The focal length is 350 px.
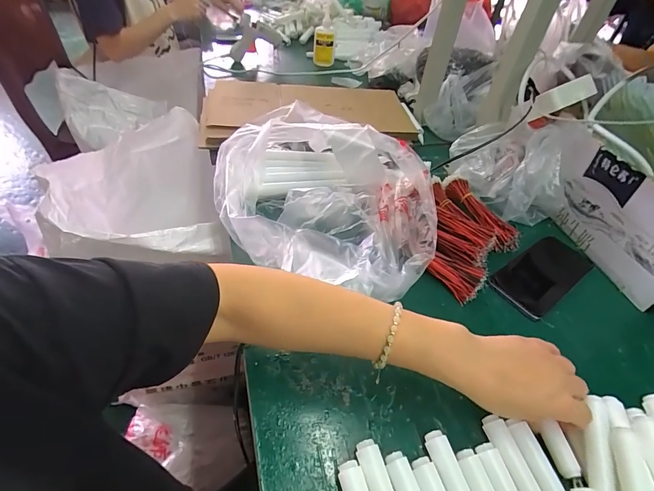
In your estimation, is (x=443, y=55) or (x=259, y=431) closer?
(x=259, y=431)

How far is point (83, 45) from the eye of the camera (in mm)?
1449

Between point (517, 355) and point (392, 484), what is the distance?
0.476ft

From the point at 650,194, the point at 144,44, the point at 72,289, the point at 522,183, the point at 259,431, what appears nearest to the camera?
the point at 72,289

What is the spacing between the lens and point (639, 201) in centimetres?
41.6

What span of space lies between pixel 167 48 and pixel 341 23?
0.458m

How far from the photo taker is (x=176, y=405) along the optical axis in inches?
36.93

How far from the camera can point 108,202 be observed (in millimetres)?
639

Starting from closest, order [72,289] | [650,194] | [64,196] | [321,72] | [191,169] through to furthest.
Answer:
[72,289] < [650,194] < [64,196] < [191,169] < [321,72]

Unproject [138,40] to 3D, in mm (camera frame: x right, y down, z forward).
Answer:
(-522, -567, 974)

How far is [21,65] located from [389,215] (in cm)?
157.1

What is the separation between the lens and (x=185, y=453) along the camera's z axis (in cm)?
83.8

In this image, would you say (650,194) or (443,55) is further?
(443,55)

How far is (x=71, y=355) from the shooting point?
0.648ft

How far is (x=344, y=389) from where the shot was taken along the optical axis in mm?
341

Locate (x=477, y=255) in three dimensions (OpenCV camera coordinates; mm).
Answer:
(192, 13, 450)

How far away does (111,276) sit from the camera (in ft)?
0.743

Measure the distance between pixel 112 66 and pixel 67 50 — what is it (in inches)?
26.17

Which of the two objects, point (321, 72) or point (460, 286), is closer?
point (460, 286)

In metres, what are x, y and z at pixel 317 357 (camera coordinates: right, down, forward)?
(-0.010, 0.115, 0.361)

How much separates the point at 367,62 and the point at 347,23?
19.8 cm

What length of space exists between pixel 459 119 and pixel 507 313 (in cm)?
43.1

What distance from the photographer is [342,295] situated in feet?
0.973
